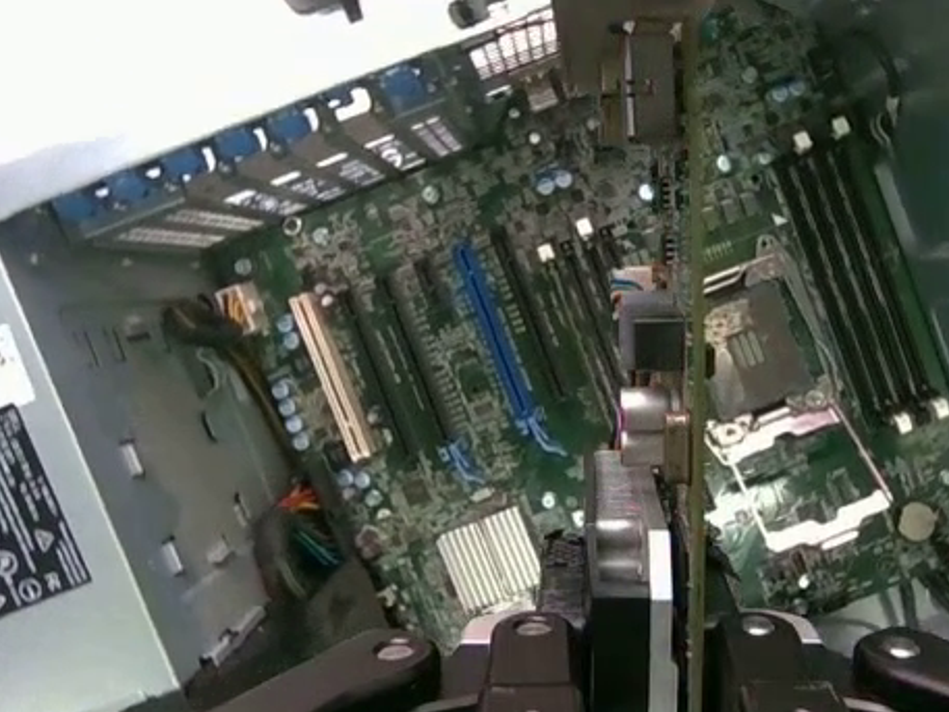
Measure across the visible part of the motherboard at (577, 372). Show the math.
True span: about 31.5 cm
Opposite edges: (306, 464), (902, 262)
Span in the image = sqrt((902 - 306)^2 + (464 - 262)^2) = 629 px
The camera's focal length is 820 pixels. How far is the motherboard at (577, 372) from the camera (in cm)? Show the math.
Distance = focal length * true span / span in the image = 820 * 31.5 / 629 = 41.1 cm
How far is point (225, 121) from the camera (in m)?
0.26
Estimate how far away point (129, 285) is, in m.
0.33
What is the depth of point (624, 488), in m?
0.13
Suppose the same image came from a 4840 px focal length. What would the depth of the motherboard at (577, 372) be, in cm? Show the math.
Distance = focal length * true span / span in the image = 4840 * 31.5 / 629 = 242.4 cm
